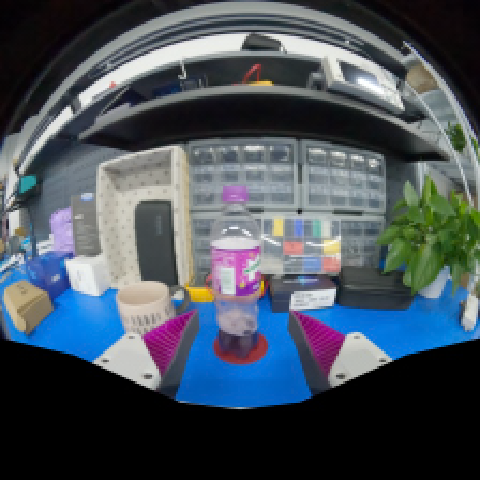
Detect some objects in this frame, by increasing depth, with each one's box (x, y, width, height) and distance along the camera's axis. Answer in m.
- plastic bottle: [210, 186, 51, 172], 0.195 m
- beige mug: [116, 281, 75, 53], 0.227 m
- red round coaster: [214, 334, 54, 30], 0.248 m
- black case: [336, 266, 78, 45], 0.320 m
- dark box: [270, 274, 66, 39], 0.348 m
- white box: [66, 255, 45, 41], 0.363 m
- black case: [135, 201, 43, 86], 0.377 m
- colorful parts box: [261, 216, 80, 58], 0.410 m
- fabric storage basket: [96, 146, 97, 143], 0.430 m

